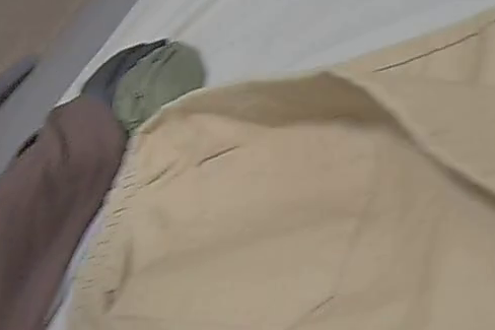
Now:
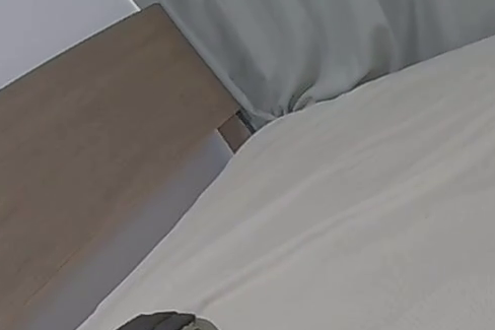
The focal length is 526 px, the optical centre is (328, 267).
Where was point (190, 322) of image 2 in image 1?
[161, 45]
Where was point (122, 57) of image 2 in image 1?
out of view
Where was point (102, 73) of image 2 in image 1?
out of view
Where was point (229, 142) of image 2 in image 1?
out of view
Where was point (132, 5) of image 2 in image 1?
out of view
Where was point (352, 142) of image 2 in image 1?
out of view
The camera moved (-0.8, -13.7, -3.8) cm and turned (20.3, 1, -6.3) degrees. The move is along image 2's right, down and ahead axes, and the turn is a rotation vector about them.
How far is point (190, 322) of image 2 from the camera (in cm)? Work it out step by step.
Match in image 1: (161, 45)
Lens distortion: too large to triangulate
Depth by eye: about 67.0 cm
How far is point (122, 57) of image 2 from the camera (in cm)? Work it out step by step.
Match in image 1: out of view, so can't triangulate
Depth by eye: about 124.8 cm
